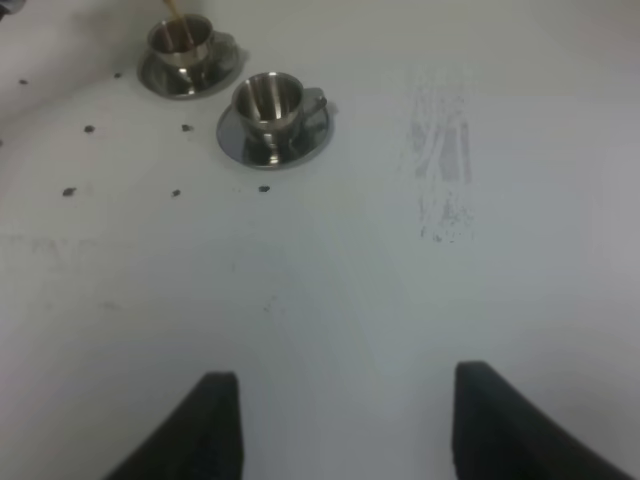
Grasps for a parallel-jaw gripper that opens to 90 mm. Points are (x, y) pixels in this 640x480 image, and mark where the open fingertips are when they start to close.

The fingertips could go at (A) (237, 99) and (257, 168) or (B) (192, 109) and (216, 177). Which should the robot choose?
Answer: A

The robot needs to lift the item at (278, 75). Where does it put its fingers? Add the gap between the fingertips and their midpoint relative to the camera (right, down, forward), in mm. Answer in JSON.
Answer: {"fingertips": [[220, 137], [329, 133]], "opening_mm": 89, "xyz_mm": [-35, -87, 483]}

